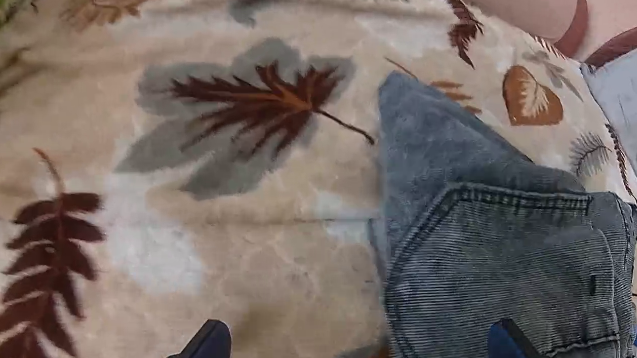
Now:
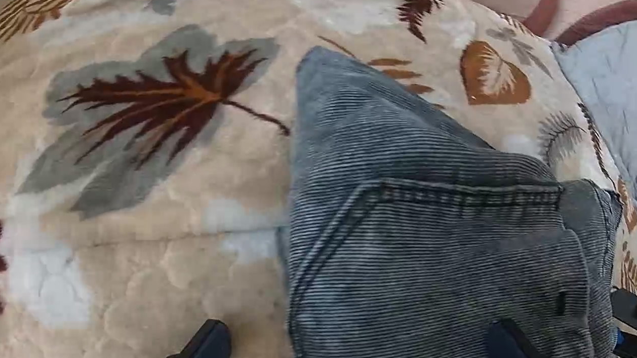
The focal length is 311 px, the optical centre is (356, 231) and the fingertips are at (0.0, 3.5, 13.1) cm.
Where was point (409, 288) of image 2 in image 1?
[481, 267]
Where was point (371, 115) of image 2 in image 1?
[452, 132]
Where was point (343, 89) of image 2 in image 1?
[427, 111]
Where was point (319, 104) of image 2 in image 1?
[409, 121]
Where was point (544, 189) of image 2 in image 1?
[577, 197]
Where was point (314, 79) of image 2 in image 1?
[402, 100]
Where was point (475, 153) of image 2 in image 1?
[527, 166]
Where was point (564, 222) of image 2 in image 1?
[592, 224]
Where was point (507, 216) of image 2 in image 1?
[550, 217]
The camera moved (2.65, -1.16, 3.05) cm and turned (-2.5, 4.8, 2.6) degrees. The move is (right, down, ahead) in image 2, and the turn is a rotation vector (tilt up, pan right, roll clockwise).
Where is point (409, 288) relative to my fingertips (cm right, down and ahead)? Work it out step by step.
Match in image 1: (481, 267)
Lens distortion: too large to triangulate
Depth by eye ≈ 10.2 cm
Right of the camera = (x - centre x) × depth / focal length = (409 - 356) × 10.2 / 311 = 1.7 cm
Down from the camera = (y - centre y) × depth / focal length = (288 - 231) × 10.2 / 311 = 1.9 cm
From the fingertips = (right, down, depth) - fingertips = (1.7, 1.9, 10.2) - (0.0, 3.5, 13.1) = (1.7, -1.6, -2.9) cm
Between the fingers? no
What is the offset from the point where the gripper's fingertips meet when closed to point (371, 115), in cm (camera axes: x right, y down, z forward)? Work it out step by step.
Match in image 1: (452, 132)
Lens distortion: too large to triangulate
Depth by eye ≈ 11.1 cm
Right of the camera ≈ 0.5 cm
Down from the camera ≈ -4.4 cm
From the fingertips = (right, down, depth) - fingertips = (0.5, -4.4, 11.1) - (0.0, 3.5, 13.1) = (0.5, -7.9, -2.0) cm
Between the fingers? no
